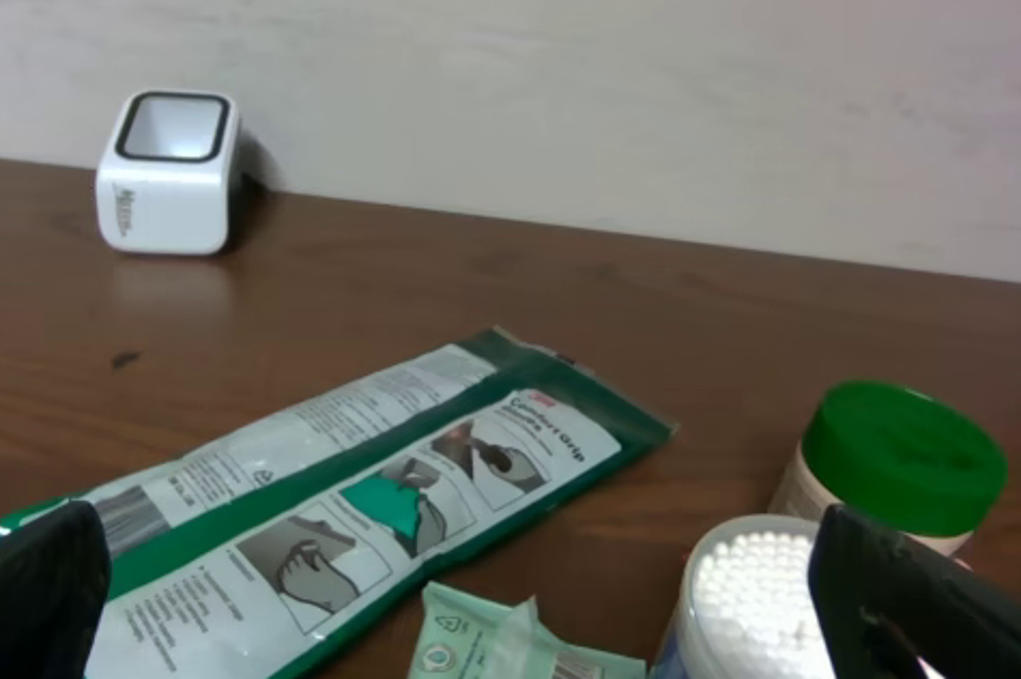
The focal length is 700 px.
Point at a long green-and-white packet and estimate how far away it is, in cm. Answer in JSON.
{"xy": [351, 499], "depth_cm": 29.3}
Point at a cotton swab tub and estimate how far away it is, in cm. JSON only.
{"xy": [777, 585], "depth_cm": 20.6}
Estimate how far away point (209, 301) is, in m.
0.454
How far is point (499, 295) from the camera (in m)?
0.498
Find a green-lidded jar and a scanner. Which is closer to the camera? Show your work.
Green-lidded jar: pixel (903, 460), depth ≈ 25.6 cm
Scanner: pixel (170, 170), depth ≈ 47.4 cm
Comparison: 25.6 < 47.4
Closer to the camera: green-lidded jar
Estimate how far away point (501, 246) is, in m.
0.568
